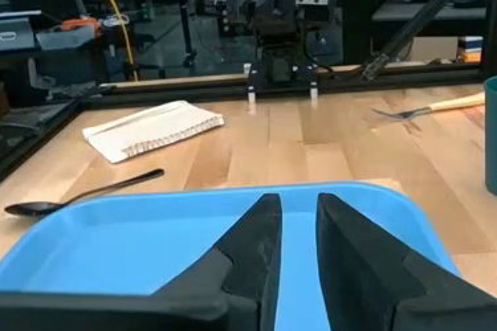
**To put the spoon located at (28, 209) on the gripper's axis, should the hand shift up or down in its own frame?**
down

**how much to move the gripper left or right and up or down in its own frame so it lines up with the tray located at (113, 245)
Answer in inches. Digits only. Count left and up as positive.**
[5.7, -7.0]

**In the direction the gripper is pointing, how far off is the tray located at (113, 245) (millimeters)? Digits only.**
244

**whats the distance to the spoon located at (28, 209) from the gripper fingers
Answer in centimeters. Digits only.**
42.2

